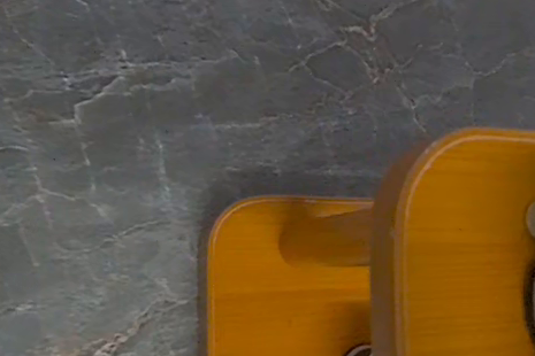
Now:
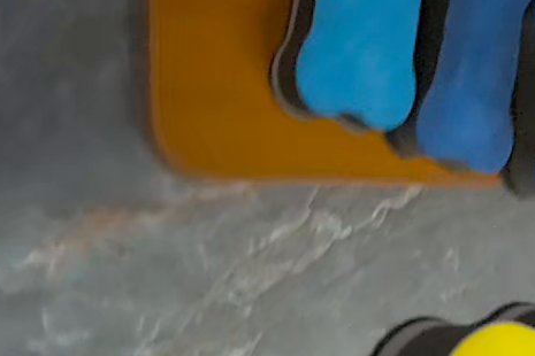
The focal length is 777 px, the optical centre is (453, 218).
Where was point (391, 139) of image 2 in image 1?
out of view
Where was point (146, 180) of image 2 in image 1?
out of view
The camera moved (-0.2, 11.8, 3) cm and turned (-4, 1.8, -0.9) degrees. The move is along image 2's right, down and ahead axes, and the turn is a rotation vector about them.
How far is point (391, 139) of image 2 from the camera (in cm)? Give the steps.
In image 1: out of view, so can't triangulate
Depth: about 24.4 cm
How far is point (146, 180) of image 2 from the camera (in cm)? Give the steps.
In image 1: out of view, so can't triangulate
Depth: about 21.8 cm
